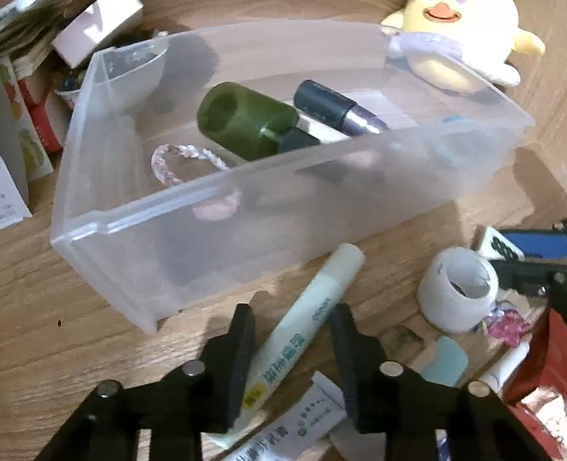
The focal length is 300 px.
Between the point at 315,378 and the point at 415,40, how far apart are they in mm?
326

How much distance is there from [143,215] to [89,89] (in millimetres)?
94

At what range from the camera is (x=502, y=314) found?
12.4cm

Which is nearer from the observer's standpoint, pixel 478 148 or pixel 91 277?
pixel 91 277

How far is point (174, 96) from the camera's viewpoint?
0.195 m

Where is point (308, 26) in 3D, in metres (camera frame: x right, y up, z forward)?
(0.018, 0.161, 0.191)

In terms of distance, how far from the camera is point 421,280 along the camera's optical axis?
13.5 centimetres

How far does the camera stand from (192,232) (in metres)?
0.085

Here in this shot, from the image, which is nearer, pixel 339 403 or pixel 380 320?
pixel 339 403

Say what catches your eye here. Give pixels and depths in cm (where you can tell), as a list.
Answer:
- clear plastic bin (125, 235)
- boxed ointment (270, 451): 8.5 cm
- green bottle (246, 121): 15.6 cm
- purple tube (341, 110): 19.4 cm
- pale green tube (311, 313): 12.0 cm
- bracelet (179, 159)

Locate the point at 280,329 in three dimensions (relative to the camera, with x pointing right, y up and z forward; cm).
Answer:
(-0.2, -4.0, 11.7)

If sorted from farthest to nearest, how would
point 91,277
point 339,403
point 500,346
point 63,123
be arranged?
point 63,123 → point 500,346 → point 339,403 → point 91,277

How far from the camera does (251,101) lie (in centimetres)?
15.9

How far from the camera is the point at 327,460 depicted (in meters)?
0.092

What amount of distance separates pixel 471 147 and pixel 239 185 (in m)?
0.124

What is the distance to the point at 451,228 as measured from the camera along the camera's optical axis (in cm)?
16.9

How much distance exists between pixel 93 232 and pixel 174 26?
11.03 inches

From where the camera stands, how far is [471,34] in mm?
213
